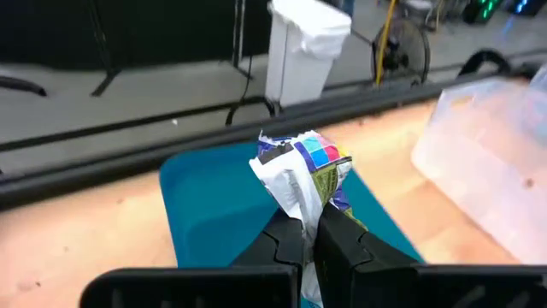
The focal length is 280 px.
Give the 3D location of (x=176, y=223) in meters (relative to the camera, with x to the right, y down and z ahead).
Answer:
(-0.057, 0.038, 0.158)

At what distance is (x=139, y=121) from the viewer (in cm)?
153.3

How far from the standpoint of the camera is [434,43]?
3013 millimetres

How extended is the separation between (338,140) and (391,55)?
1.76m

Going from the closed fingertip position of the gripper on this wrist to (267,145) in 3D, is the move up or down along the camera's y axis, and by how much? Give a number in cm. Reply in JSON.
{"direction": "up", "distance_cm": 2.3}

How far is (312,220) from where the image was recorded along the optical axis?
88 millimetres

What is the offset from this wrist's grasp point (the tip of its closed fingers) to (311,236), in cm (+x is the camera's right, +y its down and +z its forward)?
(0.2, 0.7, -1.9)

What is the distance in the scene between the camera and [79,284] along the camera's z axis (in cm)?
18.1

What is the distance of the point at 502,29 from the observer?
148.02 inches

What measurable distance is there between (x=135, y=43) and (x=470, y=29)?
402.7 centimetres

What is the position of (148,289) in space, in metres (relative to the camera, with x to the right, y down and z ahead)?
(-0.017, 0.017, 0.036)

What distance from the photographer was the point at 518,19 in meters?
4.28

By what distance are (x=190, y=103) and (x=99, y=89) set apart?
548 millimetres

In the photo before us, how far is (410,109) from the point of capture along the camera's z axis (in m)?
0.40

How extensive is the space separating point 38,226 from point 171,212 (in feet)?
0.41

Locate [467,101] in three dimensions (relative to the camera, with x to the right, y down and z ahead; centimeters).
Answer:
(22.8, -6.6, 32.6)

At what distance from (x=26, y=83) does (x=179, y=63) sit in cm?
88.1

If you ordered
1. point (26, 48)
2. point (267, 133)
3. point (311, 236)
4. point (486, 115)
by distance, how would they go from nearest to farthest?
point (311, 236)
point (267, 133)
point (486, 115)
point (26, 48)

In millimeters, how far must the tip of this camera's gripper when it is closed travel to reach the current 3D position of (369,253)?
48

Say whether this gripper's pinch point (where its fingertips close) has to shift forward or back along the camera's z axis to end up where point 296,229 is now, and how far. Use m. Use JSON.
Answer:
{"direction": "back", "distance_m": 0.032}

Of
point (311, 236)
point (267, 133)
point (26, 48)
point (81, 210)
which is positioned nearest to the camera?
point (311, 236)

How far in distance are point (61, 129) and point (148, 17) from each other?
2.790 ft

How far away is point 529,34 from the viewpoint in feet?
12.29

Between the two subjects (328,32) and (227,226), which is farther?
(328,32)

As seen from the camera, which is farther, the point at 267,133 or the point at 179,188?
the point at 267,133

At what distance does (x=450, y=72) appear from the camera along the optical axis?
2.57 metres

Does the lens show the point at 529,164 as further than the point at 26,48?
No
